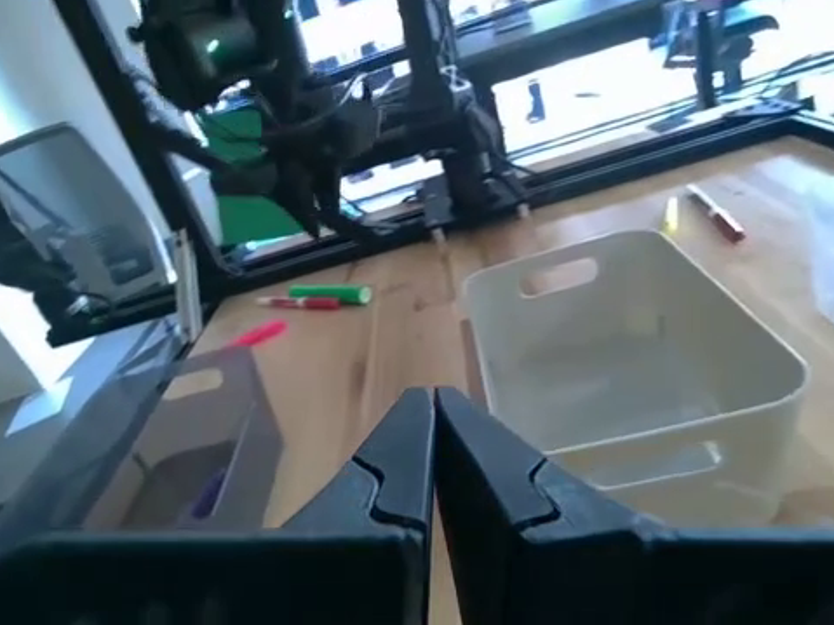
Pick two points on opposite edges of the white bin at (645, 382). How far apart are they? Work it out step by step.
Actual size ≈ 21.3 cm
Edges: (502, 265), (780, 483)
Size in the image = √((780 - 502)² + (483 - 265)²) = 353 px
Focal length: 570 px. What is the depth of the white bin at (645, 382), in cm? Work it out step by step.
Depth = focal length · actual size / size in the image = 570 · 21.3 / 353 = 34.4 cm
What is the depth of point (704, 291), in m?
0.32
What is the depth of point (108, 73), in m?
0.63
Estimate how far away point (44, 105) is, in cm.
315.6
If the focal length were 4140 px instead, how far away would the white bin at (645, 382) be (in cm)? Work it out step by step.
Depth = focal length · actual size / size in the image = 4140 · 21.3 / 353 = 249.8 cm
